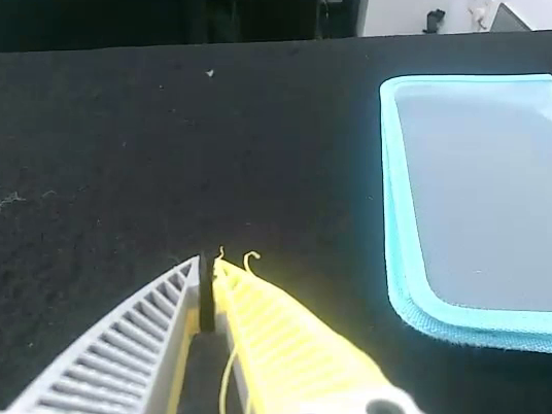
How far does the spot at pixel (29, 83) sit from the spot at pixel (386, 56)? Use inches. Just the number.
12.9
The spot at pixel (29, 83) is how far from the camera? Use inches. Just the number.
16.1
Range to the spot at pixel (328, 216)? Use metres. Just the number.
0.293
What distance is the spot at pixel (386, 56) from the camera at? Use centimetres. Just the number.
44.0
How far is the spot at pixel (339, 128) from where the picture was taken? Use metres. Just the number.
0.359
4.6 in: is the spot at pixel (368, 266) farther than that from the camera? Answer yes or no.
Yes.
